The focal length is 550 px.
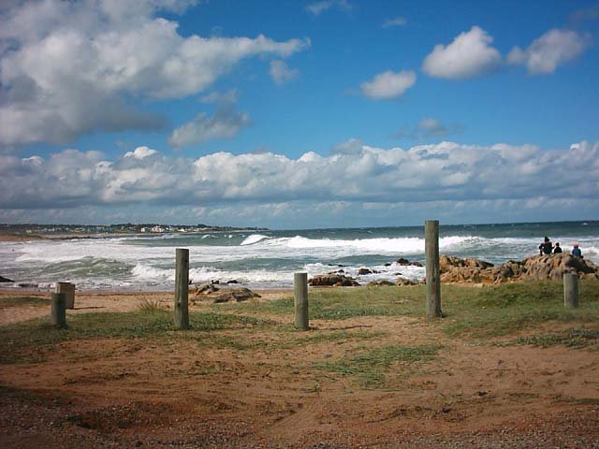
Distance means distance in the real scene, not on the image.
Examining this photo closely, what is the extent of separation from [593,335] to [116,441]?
7.00m

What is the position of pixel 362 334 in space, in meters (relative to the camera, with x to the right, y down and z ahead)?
(1.18, 2.06, 10.39)

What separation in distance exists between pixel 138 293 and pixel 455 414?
18.5 meters

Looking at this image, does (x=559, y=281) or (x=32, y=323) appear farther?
(x=559, y=281)

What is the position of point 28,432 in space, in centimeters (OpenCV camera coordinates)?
(-242, 186, 495)

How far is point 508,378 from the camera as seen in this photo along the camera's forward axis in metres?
6.95

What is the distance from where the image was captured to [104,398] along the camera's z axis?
20.4ft

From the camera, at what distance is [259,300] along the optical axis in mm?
16859

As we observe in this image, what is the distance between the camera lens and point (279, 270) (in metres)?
31.8

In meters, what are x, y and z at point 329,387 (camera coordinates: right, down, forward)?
(0.38, 2.02, 6.88)

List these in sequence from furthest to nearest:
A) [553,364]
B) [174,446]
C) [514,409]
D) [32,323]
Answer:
1. [32,323]
2. [553,364]
3. [514,409]
4. [174,446]

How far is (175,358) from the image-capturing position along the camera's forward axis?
8438 millimetres

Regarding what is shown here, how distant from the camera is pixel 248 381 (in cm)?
719

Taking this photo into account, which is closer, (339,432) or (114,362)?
(339,432)

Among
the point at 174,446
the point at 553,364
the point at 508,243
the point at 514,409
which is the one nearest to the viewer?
the point at 174,446

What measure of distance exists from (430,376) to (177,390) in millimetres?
3234

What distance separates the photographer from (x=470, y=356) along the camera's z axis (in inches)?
322

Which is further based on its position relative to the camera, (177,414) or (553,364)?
(553,364)

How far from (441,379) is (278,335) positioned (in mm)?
4094

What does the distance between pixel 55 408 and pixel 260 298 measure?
485 inches

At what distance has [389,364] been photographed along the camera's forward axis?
7.95 m

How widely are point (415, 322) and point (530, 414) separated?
5.95 metres

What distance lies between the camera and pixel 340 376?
7.41m
